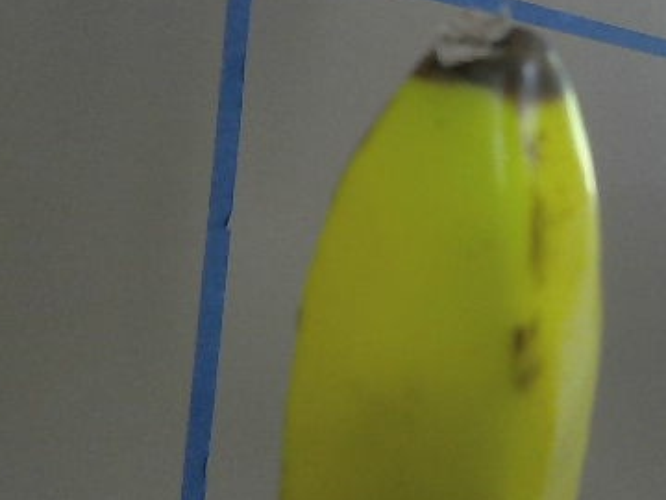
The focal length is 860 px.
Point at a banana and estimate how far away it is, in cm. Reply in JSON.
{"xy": [439, 408], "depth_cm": 9.7}
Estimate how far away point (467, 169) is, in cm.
9.9
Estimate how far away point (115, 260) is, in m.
0.287
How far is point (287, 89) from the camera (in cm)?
32.8
